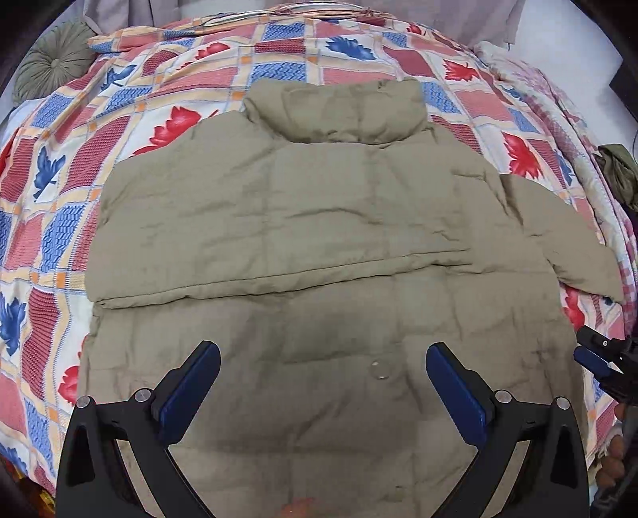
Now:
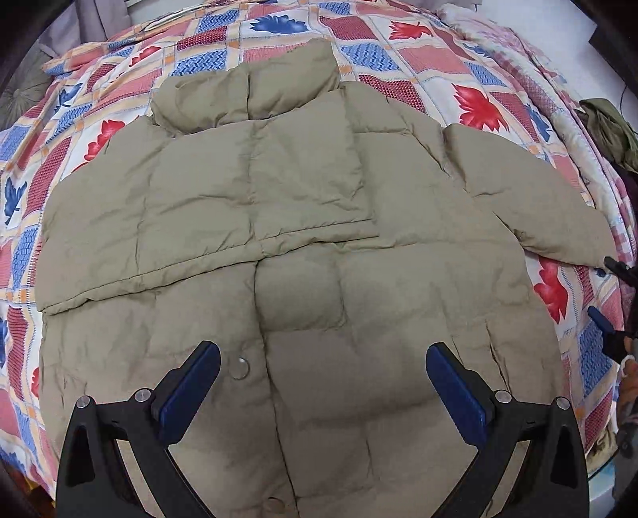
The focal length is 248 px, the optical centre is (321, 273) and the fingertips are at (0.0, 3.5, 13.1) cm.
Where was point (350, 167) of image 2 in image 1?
[454, 205]
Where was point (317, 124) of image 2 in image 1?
[420, 161]
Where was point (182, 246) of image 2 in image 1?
[320, 253]
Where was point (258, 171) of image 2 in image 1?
[378, 194]
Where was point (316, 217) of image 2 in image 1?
[434, 244]
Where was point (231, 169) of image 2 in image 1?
[360, 187]
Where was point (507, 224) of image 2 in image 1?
[549, 260]
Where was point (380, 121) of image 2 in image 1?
[462, 166]
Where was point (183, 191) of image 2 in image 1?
[311, 199]
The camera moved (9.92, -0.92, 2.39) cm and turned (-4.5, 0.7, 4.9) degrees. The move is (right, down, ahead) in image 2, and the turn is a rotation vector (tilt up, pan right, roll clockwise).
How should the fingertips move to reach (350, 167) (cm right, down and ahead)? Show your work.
Same point in image 1: (454, 205)
Lens distortion: too large to triangulate
Depth by eye ≈ 19.5 cm
Right of the camera ≈ 2.5 cm
Down from the camera ≈ -9.0 cm
From the fingertips = (right, down, depth) - fingertips = (2.5, -9.0, 19.5) - (0.0, 3.5, 13.1) = (2.5, -12.5, 6.4) cm
Is that point where the fingertips would close? no
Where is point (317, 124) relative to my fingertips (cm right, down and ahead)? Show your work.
Same point in image 1: (420, 161)
Lens distortion: too large to triangulate
Depth by eye ≈ 20.8 cm
Right of the camera ≈ -0.4 cm
Down from the camera ≈ -14.4 cm
From the fingertips = (right, down, depth) - fingertips = (-0.4, -14.4, 20.8) - (0.0, 3.5, 13.1) = (-0.4, -17.9, 7.7) cm
Is that point where the fingertips would close? no
